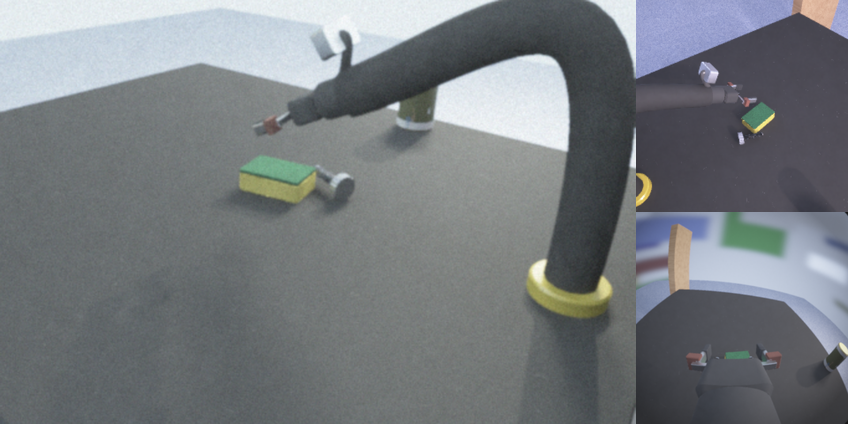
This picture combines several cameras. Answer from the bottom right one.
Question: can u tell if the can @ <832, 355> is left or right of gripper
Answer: right

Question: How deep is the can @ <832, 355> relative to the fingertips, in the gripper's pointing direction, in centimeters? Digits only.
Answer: 5.3

